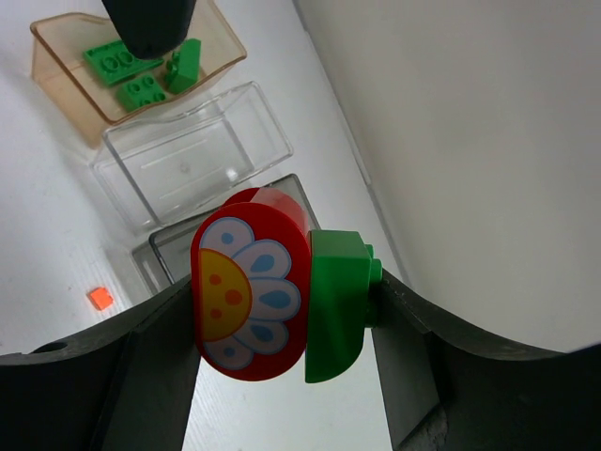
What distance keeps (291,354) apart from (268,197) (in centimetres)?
5.3

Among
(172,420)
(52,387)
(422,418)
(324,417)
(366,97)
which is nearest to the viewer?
(52,387)

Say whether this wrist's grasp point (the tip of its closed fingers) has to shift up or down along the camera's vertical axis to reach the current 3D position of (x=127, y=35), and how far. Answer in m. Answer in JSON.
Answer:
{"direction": "up", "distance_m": 0.069}

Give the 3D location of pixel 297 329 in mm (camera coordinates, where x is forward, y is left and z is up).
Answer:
(123, 2, -33)

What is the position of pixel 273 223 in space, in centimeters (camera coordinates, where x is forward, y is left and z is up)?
(11.4, 0.9, 0.2)

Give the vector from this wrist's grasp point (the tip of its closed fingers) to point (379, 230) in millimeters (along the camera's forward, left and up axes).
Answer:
(392, -118, 16)

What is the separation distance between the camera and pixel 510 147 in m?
0.416

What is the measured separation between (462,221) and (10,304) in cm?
48.0

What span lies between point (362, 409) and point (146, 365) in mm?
427

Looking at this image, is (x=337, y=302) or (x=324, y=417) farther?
(x=324, y=417)

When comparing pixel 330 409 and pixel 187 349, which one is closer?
pixel 187 349

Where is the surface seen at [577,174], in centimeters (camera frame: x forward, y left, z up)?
(38.2, -28.6, 5.6)

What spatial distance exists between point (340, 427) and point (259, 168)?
1.025ft

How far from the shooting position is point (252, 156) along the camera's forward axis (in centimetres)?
41.9

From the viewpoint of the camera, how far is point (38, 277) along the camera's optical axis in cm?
27.2

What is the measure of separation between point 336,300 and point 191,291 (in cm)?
4.7

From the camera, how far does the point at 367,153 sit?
0.552 meters

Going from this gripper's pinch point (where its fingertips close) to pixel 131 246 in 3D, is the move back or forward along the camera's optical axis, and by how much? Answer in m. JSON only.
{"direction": "forward", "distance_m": 0.170}

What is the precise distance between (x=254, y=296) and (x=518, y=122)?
40.2cm

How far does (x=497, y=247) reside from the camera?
18.45 inches

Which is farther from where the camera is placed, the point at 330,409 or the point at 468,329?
the point at 330,409

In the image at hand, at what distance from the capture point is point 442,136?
0.464 m

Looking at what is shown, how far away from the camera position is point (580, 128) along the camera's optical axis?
366mm

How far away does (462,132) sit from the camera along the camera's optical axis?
44.7 cm

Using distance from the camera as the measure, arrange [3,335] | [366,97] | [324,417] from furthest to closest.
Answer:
[366,97] → [324,417] → [3,335]

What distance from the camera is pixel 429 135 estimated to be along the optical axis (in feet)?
1.565

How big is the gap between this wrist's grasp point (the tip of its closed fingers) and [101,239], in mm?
223
